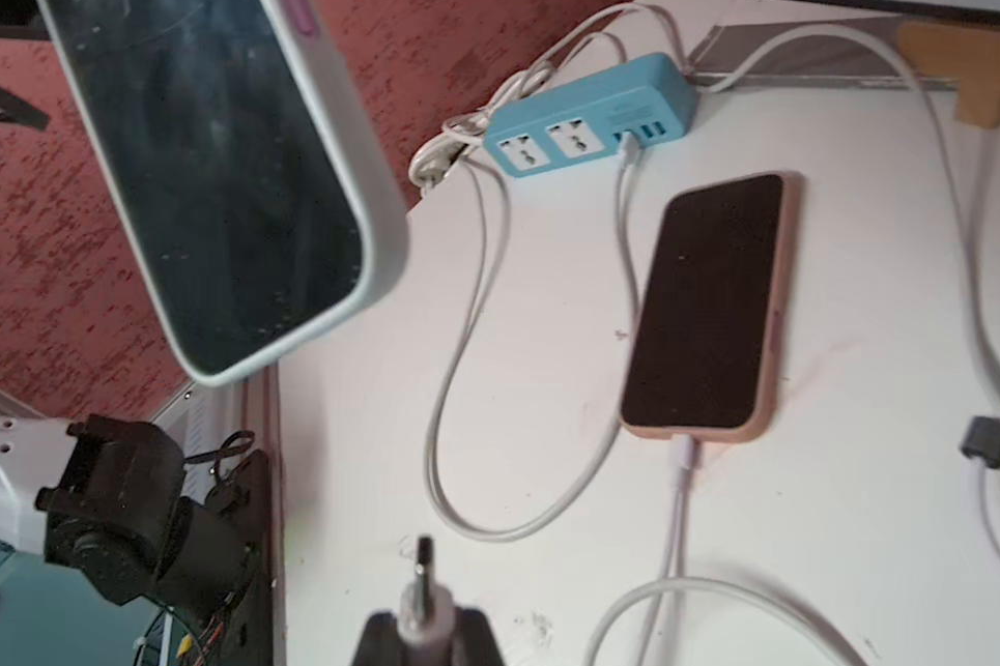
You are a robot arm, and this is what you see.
Width of the blue power strip greater than 90mm? (yes/no) -> No
Width of the phone at (716, 290) greater than 100mm? (yes/no) -> No
Which one is more distant from the lens: the blue power strip or the phone at (716, 290)? -> The blue power strip
How far does the phone at (716, 290) sit from the blue power strip at (565, 126)? -> 187mm
